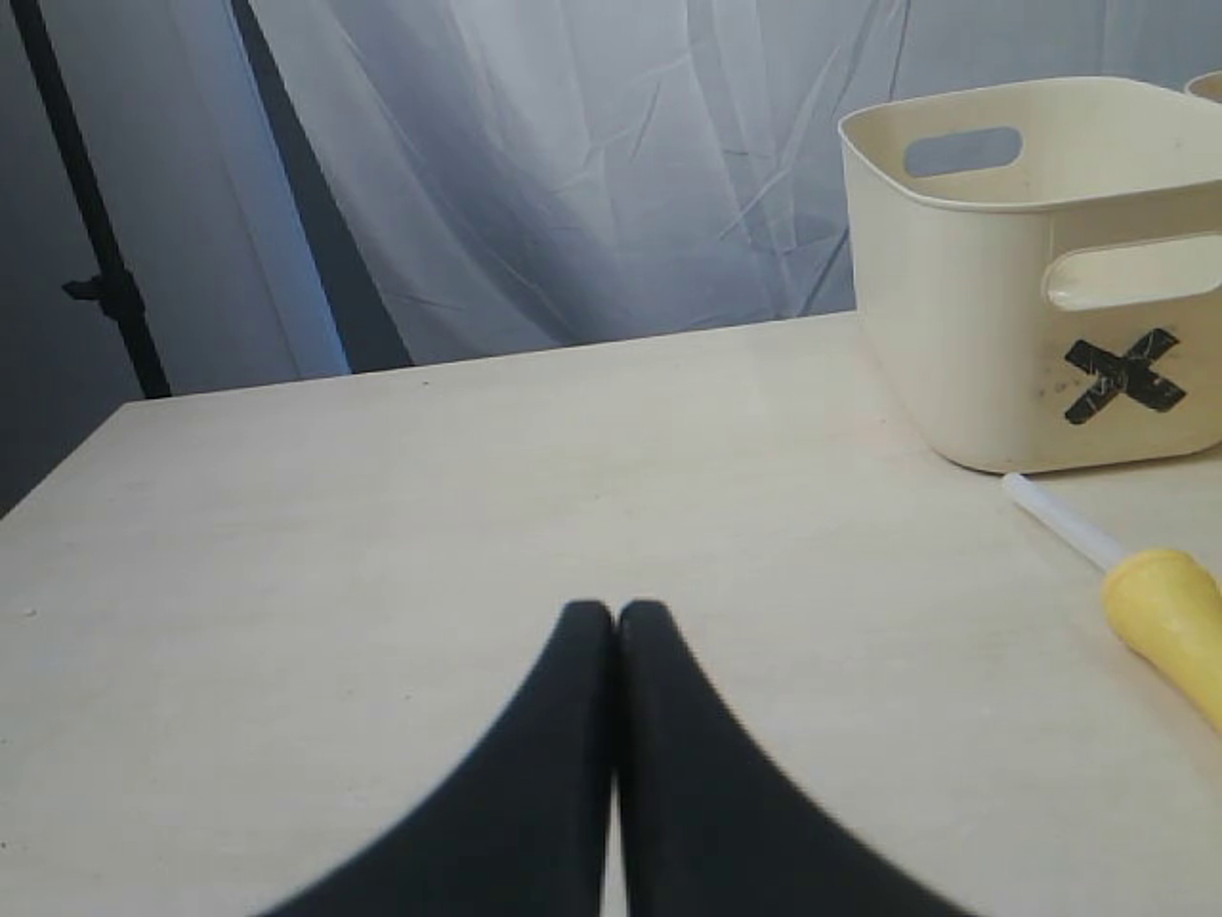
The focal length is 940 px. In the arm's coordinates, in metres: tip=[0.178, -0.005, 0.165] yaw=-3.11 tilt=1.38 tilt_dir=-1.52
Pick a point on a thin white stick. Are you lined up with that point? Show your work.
Thin white stick: at (1096, 545)
Where the gripper would land if lowered straight down: below the image
Error right in the image ≈ 0.188 m
Error up in the image ≈ 0.235 m
Image right, in the arm's axes = (cos(yaw), sin(yaw)) = (cos(-3.11), sin(-3.11)) = (-1.000, -0.032)
Image up, in the arm's axes = (-sin(yaw), cos(yaw)) = (0.032, -1.000)
Move = error right · image right + error up · image up = 0.188 · (-1.000, -0.032) + 0.235 · (0.032, -1.000) = (-0.180, -0.241) m
Target = tip + move = (0.178, -0.005) + (-0.180, -0.241) = (-0.002, -0.246) m
Length of the move = √((-0.180)² + (-0.241)²) = 0.301 m
Lined up (within 0.02 m)? 0.301 ≥ 0.02, so no
